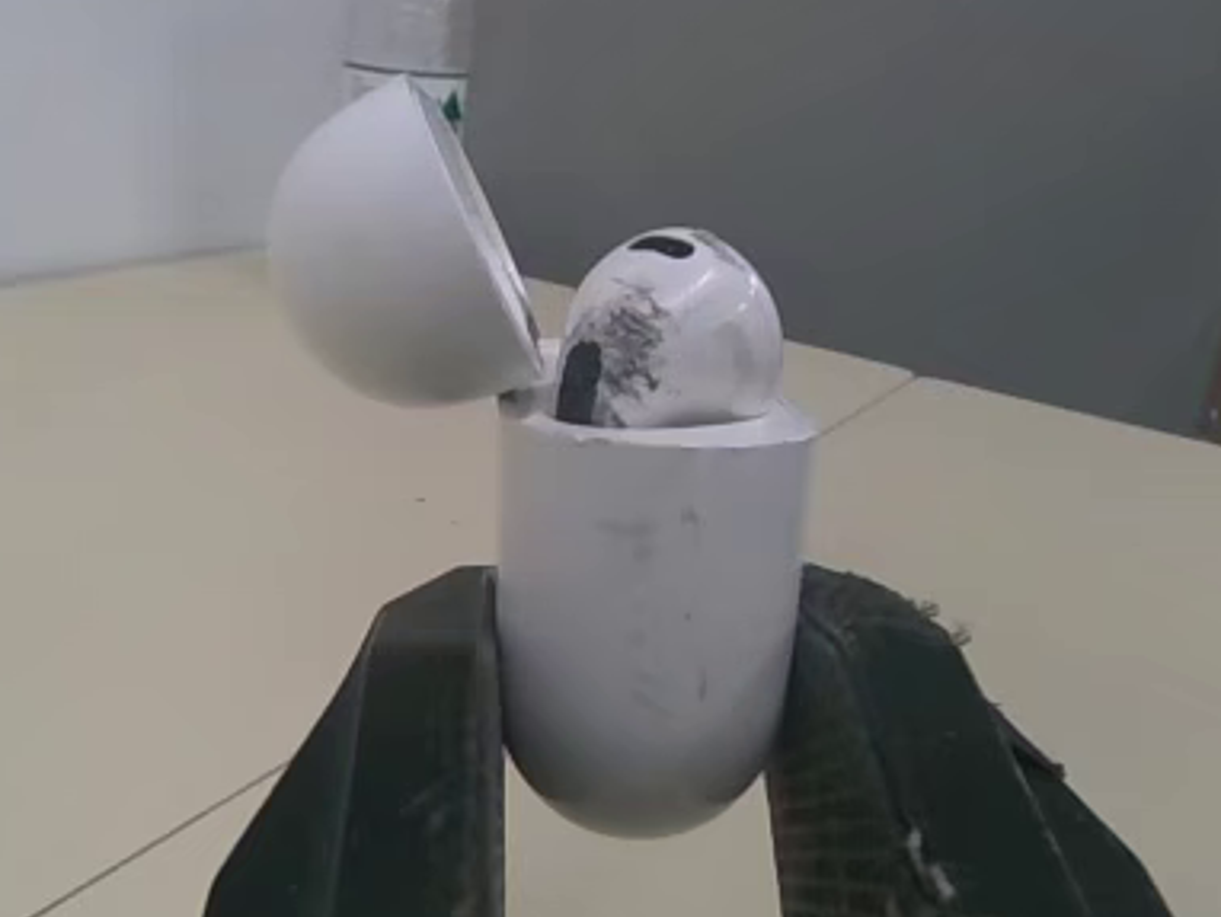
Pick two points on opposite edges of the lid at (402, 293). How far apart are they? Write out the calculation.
True span ≈ 1.9 cm
Edge pixels: (323, 125), (453, 400)
Apparent span = sqrt((453 - 323)^2 + (400 - 125)^2) = 304 px
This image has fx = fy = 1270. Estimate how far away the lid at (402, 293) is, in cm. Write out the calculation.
Depth = focal length * true span / apparent span = 1270 * 1.9 / 304 = 7.9 cm
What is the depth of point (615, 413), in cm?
7.6
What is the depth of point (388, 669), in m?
0.08
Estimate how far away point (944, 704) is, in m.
0.07
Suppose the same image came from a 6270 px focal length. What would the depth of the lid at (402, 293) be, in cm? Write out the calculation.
Depth = focal length * true span / apparent span = 6270 * 1.9 / 304 = 39.2 cm
